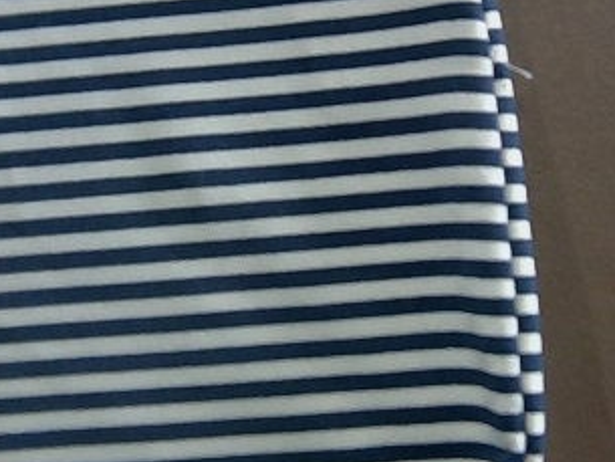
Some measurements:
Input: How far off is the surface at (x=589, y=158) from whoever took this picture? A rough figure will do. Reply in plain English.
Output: 16 cm.
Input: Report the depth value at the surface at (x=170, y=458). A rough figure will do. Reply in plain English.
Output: Somewhere near 17 cm.
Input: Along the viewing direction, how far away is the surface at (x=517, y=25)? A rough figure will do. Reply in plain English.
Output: Close to 17 cm.
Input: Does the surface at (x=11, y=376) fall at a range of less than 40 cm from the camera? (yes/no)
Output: Yes.
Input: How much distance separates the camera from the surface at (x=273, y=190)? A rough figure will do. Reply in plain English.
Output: Its depth is about 17 cm.
